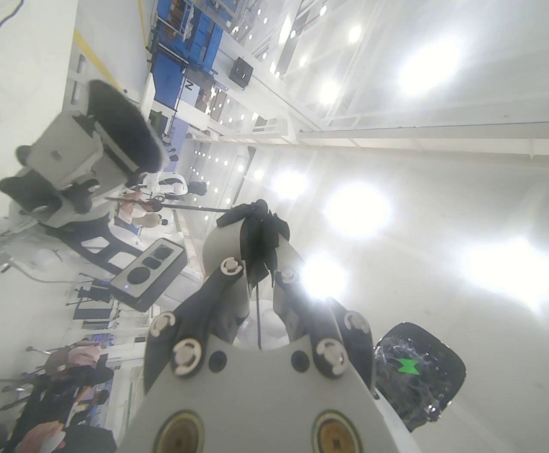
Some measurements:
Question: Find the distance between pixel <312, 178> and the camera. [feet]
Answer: Roughly 19 ft

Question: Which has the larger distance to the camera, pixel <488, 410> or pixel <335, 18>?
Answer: Pixel <335, 18>

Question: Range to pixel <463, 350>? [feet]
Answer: Roughly 11 ft

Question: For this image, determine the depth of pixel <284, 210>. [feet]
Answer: Roughly 20 ft

